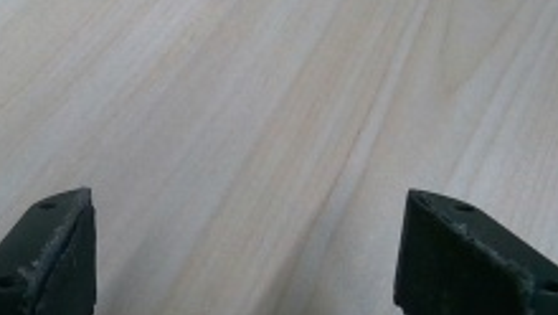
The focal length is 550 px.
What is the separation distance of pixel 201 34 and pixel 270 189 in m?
0.05

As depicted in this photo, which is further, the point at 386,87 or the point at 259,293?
the point at 386,87

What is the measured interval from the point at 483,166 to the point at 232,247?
0.226 feet

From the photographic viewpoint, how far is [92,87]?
0.441ft

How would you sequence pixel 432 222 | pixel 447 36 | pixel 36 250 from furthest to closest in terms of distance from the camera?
pixel 447 36
pixel 432 222
pixel 36 250

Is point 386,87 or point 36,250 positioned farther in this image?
point 386,87

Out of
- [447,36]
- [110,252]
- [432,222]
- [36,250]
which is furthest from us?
[447,36]

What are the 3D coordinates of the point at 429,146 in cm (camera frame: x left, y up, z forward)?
(-3.8, 0.3, 14.8)

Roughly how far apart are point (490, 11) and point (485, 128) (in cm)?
4.1

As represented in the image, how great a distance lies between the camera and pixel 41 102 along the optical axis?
0.425 ft

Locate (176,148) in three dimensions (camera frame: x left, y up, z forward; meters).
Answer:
(0.025, 0.002, 0.132)

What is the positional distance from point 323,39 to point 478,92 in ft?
0.14

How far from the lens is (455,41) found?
165mm

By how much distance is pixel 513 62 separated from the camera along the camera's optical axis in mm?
166

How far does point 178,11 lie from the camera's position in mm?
150

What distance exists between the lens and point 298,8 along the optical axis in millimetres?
159

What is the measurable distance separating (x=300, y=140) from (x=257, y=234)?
28mm

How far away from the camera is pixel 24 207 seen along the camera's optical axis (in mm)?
117

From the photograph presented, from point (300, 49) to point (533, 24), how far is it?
0.07m

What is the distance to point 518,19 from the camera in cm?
17.4

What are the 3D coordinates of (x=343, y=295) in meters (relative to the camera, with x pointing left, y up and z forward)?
(-0.014, -0.031, 0.125)

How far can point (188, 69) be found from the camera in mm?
143

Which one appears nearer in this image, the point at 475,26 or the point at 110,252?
the point at 110,252
